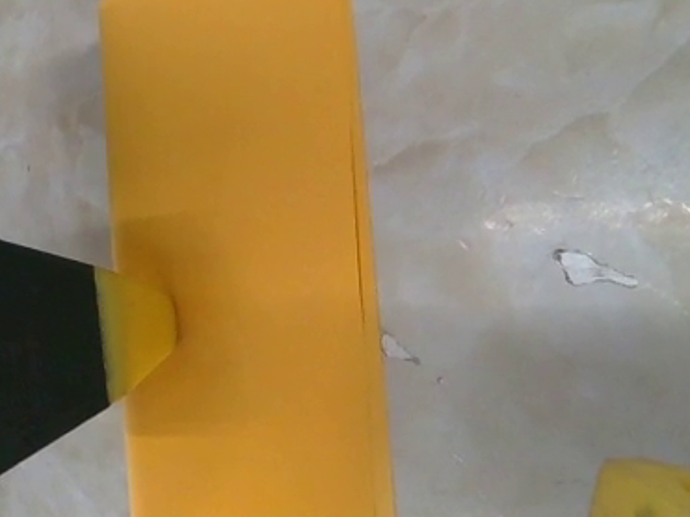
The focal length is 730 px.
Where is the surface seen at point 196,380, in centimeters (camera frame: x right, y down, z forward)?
(-4.9, 4.0, 23.7)

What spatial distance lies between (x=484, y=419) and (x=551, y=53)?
81mm

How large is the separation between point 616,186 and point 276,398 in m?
0.112

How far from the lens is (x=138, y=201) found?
0.249m

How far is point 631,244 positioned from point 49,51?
0.234 meters

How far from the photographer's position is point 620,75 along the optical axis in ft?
0.479

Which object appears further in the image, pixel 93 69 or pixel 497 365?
pixel 93 69

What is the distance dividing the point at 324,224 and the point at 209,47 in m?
0.070

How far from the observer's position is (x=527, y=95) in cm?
15.8

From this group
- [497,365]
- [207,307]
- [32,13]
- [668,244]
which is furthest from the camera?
[32,13]

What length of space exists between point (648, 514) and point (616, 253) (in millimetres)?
71

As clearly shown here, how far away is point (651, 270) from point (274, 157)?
0.103m

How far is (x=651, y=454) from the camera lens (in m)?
0.150

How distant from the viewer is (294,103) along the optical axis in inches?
7.86

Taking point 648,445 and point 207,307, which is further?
point 207,307

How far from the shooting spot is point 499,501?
172 mm

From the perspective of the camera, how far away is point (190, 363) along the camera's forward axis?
0.778 feet

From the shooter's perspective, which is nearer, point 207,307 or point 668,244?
point 668,244

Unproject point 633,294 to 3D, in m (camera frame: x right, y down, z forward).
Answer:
(0.055, 0.007, 0.149)

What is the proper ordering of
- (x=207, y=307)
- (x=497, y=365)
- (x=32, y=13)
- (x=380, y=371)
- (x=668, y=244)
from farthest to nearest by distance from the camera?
1. (x=32, y=13)
2. (x=207, y=307)
3. (x=380, y=371)
4. (x=497, y=365)
5. (x=668, y=244)

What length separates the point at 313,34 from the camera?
0.193 m

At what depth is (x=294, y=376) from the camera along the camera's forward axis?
20.9 cm

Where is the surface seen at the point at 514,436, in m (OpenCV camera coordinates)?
(0.037, 0.039, 0.168)
